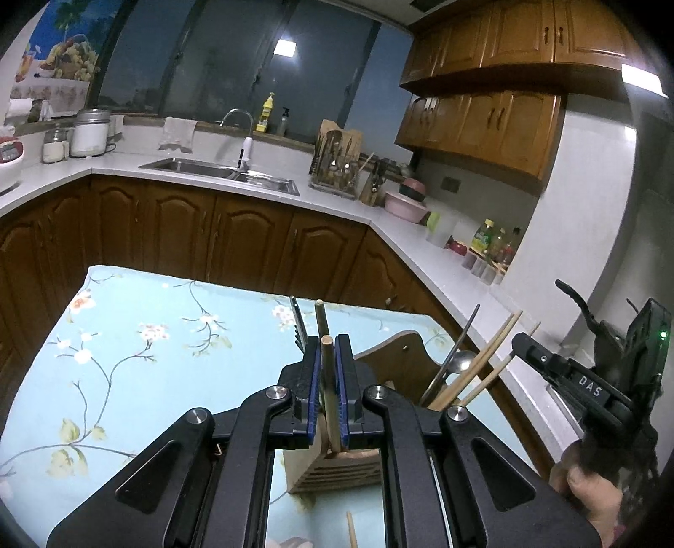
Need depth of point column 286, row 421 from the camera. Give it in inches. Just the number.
2.7
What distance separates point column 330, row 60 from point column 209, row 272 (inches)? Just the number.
63.3
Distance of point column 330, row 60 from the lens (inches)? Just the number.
53.1
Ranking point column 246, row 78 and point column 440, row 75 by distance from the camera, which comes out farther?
point column 246, row 78
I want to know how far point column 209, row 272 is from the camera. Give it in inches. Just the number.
46.9
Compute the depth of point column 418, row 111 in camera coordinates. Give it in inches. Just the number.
53.5
